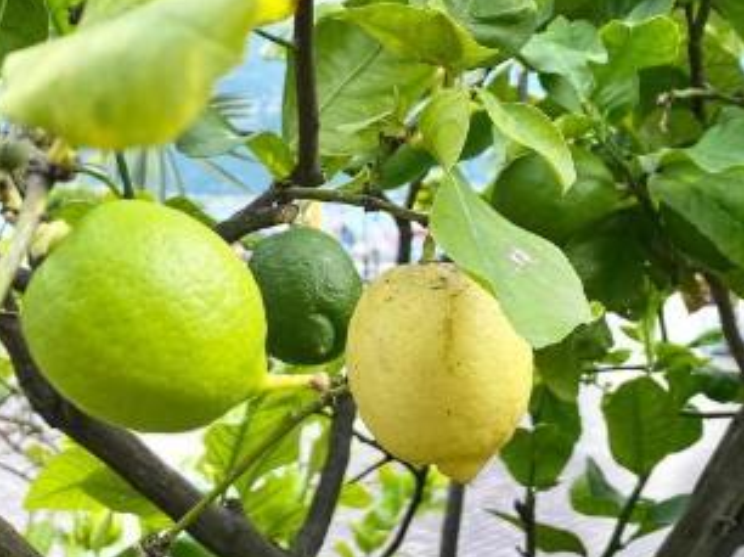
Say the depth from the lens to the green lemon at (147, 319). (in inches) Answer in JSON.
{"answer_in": 22.9}

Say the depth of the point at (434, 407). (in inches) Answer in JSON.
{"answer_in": 31.9}

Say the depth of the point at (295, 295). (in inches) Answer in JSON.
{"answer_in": 36.8}

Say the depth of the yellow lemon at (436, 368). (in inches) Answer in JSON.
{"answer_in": 31.8}

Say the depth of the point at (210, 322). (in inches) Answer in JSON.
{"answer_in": 23.3}

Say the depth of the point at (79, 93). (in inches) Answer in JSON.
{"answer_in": 17.8}

